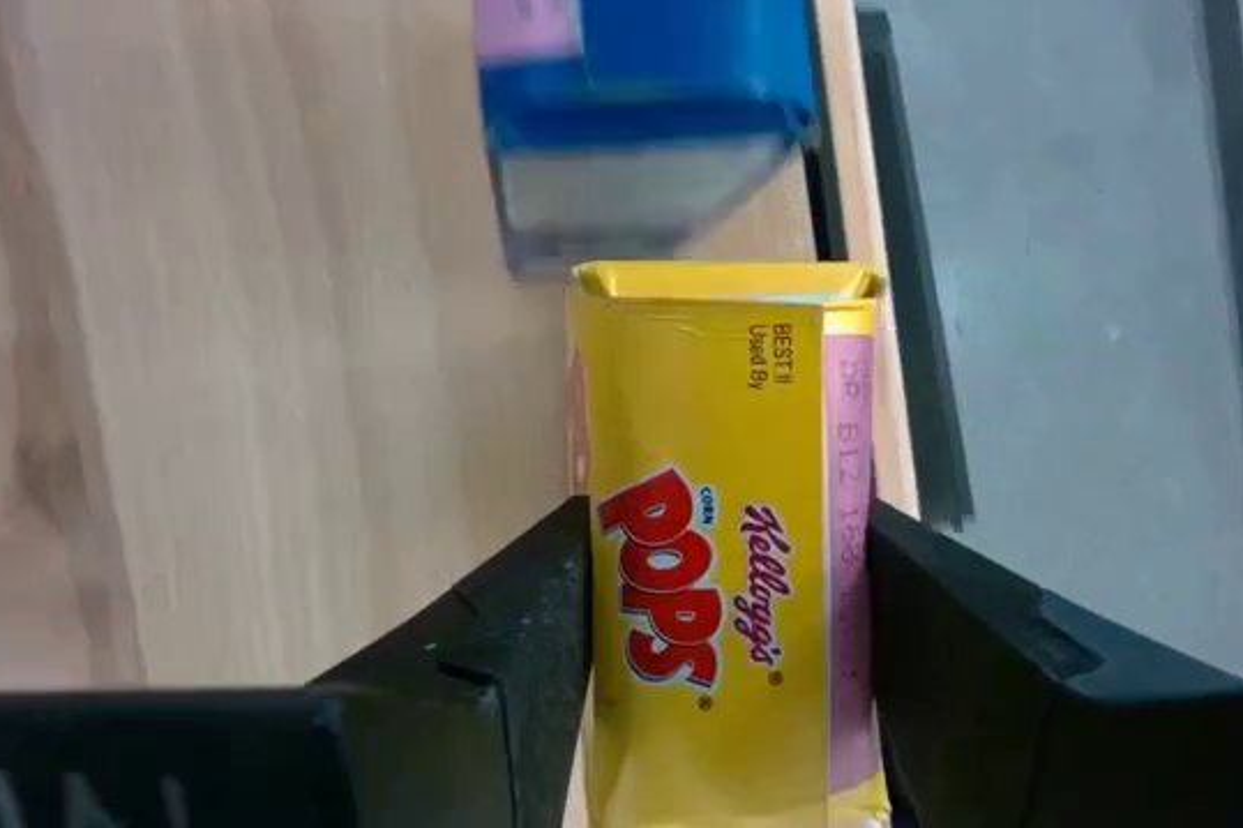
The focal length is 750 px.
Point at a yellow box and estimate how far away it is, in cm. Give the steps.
Location: (720, 577)
Edge pixels: (594, 546), (864, 542)
Span in the image = √((864 − 594)² + (546 − 542)²) = 270 px
Actual span ≈ 3.2 cm
Depth = focal length × actual span / span in the image = 750 × 3.2 / 270 = 8.9 cm
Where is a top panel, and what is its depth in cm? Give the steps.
Location: (720, 282)
Edge pixels: (579, 279), (884, 282)
Span in the image = √((884 − 579)² + (282 − 279)²) = 305 px
Actual span ≈ 3.7 cm
Depth = focal length × actual span / span in the image = 750 × 3.7 / 305 = 9.1 cm
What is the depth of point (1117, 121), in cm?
120.0
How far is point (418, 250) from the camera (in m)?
0.201
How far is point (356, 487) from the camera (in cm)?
20.0
